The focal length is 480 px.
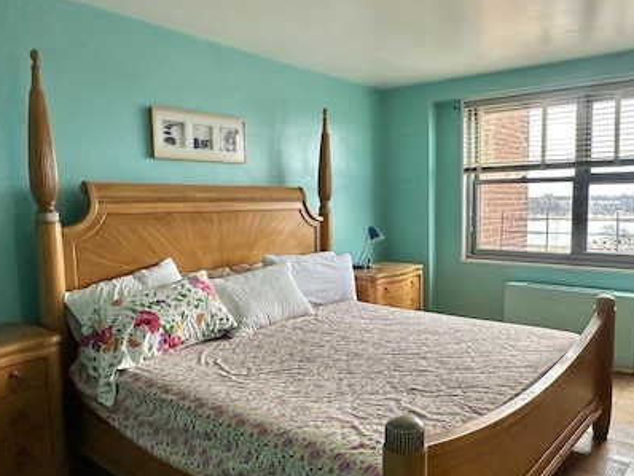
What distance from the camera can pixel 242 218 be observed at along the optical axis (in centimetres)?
328

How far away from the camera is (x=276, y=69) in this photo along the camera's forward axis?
356 cm

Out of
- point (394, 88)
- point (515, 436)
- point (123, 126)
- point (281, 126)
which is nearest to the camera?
point (515, 436)

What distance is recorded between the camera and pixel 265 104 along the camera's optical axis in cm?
350

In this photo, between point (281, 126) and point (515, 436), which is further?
point (281, 126)

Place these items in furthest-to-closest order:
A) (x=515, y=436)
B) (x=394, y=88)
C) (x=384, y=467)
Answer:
(x=394, y=88) → (x=515, y=436) → (x=384, y=467)

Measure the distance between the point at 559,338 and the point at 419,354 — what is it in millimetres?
752

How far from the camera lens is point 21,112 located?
8.28 feet

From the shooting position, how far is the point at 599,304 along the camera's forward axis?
2288 millimetres

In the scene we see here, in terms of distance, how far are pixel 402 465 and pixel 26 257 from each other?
2.20 meters

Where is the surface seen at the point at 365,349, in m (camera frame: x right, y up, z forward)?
(0.24, -0.53, 2.29)

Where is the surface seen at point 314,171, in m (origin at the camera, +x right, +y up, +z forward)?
(0.00, 0.52, 3.87)

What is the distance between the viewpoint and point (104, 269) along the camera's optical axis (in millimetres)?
2682

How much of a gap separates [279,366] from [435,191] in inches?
106

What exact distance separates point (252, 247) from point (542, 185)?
2333mm

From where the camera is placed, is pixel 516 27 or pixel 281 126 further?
pixel 281 126

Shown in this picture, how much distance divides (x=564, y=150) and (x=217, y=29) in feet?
8.60

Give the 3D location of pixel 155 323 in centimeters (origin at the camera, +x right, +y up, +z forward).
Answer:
(-70, -39, 229)

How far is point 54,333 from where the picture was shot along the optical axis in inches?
92.6

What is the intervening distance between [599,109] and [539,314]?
63.7 inches

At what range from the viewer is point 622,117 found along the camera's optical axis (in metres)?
3.26

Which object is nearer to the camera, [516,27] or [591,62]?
[516,27]

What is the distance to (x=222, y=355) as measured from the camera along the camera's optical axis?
7.47ft
